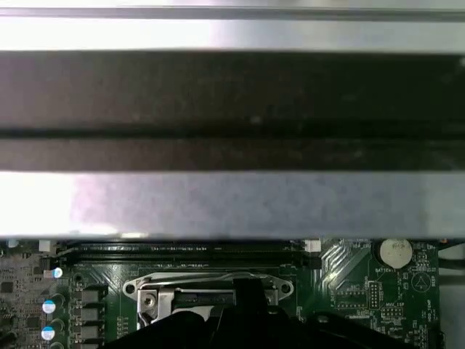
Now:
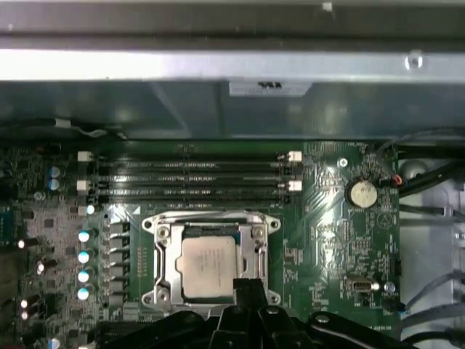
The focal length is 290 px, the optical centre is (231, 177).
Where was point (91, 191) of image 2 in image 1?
[59, 250]
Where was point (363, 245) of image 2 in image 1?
[395, 313]
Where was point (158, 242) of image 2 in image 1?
[142, 312]
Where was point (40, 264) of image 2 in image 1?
out of view
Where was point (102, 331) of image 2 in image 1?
out of view
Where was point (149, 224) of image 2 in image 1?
[131, 288]
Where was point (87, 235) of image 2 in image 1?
[53, 305]
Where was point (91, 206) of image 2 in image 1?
[59, 269]
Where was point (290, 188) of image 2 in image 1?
[307, 249]
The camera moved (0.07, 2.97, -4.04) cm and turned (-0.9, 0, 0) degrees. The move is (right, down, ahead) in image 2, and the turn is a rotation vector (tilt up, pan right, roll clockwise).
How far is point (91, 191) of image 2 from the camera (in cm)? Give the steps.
Same point in image 1: (59, 250)
Lens distortion: small
With the camera's turn undone = (59, 250) rotated by (0.9, 0, 0) degrees = (60, 245)
Disparity in y = 245 - 191 = 54 px
Pixels from centre = 245 - 177 = 68 px
Depth = (focal length * move down - pixels from centre * move ahead) / disparity = (290 * 2.97 - 68 * (-4.04)) / 54 = (861.3 - (-274.72)) / 54 = 1136.02 / 54 = 21.0 cm
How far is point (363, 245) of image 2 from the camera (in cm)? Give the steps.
Same point in image 1: (395, 313)
Lens distortion: small
With the camera's turn undone = (395, 313) rotated by (0.9, 0, 0) degrees = (394, 307)
Disparity in y = 307 - 245 = 62 px
Pixels from centre = 307 - 177 = 130 px
Depth = (focal length * move down - pixels from centre * move ahead) / disparity = (290 * 2.97 - 130 * (-4.04)) / 62 = (861.3 - (-525.2)) / 62 = 1386.5 / 62 = 22.4 cm
